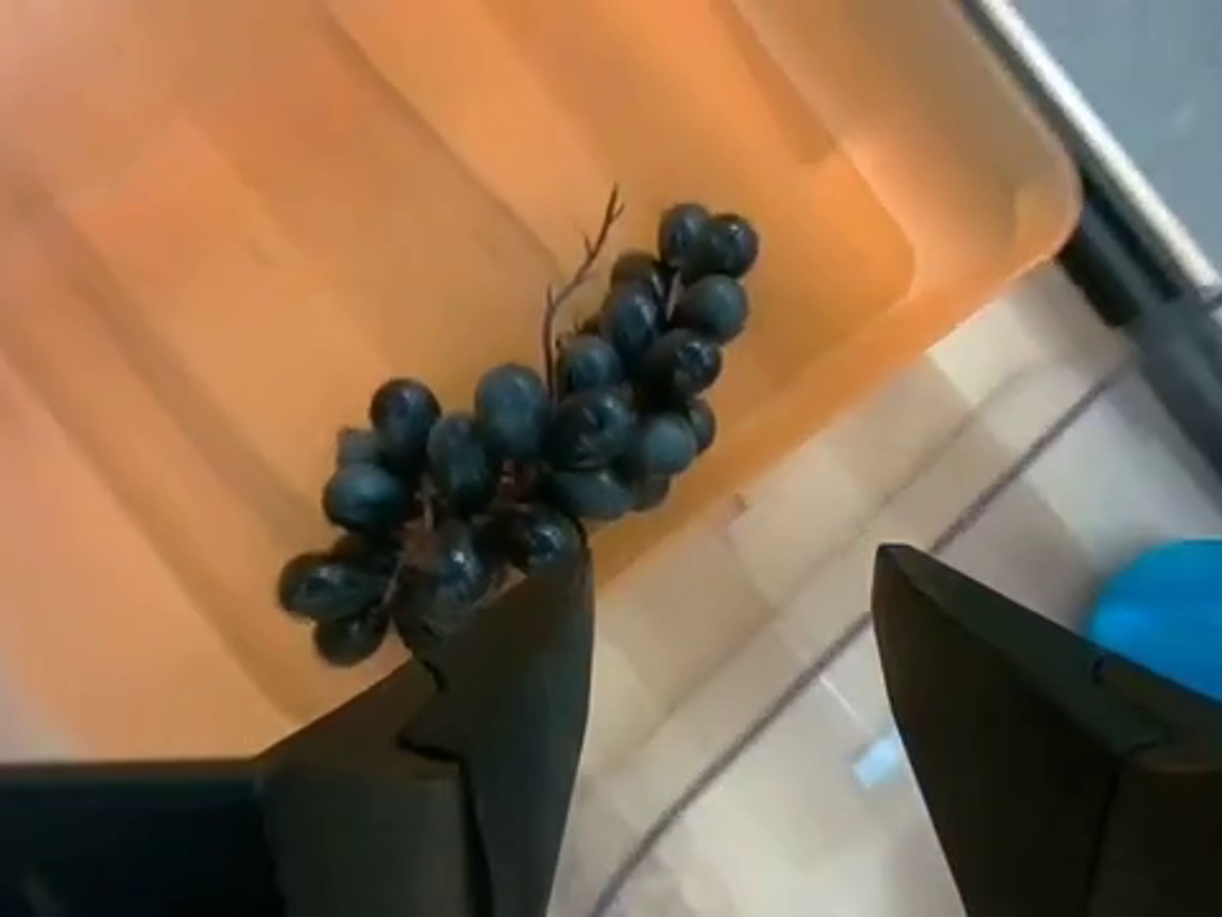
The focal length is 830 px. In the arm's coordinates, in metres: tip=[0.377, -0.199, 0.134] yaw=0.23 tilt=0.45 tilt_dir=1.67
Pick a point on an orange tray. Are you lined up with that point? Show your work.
Orange tray: pixel (232, 205)
Spot straight below the gripper: (680, 556)
Offset right in the picture ≈ -0.130 m
Offset up in the picture ≈ 0.101 m
Picture right, in the arm's axes = (cos(yaw), sin(yaw)) = (cos(0.23), sin(0.23)) = (0.974, 0.228)
Picture up, in the arm's axes = (-sin(yaw), cos(yaw)) = (-0.228, 0.974)
Move = offset right × picture right + offset up × picture up = -0.130 × (0.974, 0.228) + 0.101 × (-0.228, 0.974) = (-0.150, 0.069) m
Target = tip + move = (0.377, -0.199) + (-0.150, 0.069) = (0.227, -0.130) m
Length of the move = √((-0.150)² + 0.069²) = 0.165 m
Lined up (within 0.02 m)? 0.165 ≥ 0.02, so no
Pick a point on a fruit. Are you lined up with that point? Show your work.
Fruit: pixel (714, 306)
Spot straight below the gripper: (680, 556)
Offset right in the picture ≈ 0.006 m
Offset up in the picture ≈ 0.063 m
Picture right, in the arm's axes = (cos(yaw), sin(yaw)) = (cos(0.23), sin(0.23)) = (0.974, 0.228)
Picture up, in the arm's axes = (-sin(yaw), cos(yaw)) = (-0.228, 0.974)
Move = offset right × picture right + offset up × picture up = 0.006 × (0.974, 0.228) + 0.063 × (-0.228, 0.974) = (-0.009, 0.063) m
Target = tip + move = (0.377, -0.199) + (-0.009, 0.063) = (0.368, -0.136) m
Length of the move = √((-0.009)² + 0.063²) = 0.064 m
Lined up (within 0.02 m)? 0.064 ≥ 0.02, so no
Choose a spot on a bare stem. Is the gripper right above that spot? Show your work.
Bare stem: pixel (612, 205)
Spot straight below the gripper: (680, 556)
Offset right in the picture ≈ -0.020 m
Offset up in the picture ≈ 0.105 m
Picture right, in the arm's axes = (cos(yaw), sin(yaw)) = (cos(0.23), sin(0.23)) = (0.974, 0.228)
Picture up, in the arm's axes = (-sin(yaw), cos(yaw)) = (-0.228, 0.974)
Move = offset right × picture right + offset up × picture up = -0.020 × (0.974, 0.228) + 0.105 × (-0.228, 0.974) = (-0.043, 0.098) m
Target = tip + move = (0.377, -0.199) + (-0.043, 0.098) = (0.334, -0.101) m
Length of the move = √((-0.043)² + 0.098²) = 0.107 m
Lined up (within 0.02 m)? 0.107 ≥ 0.02, so no
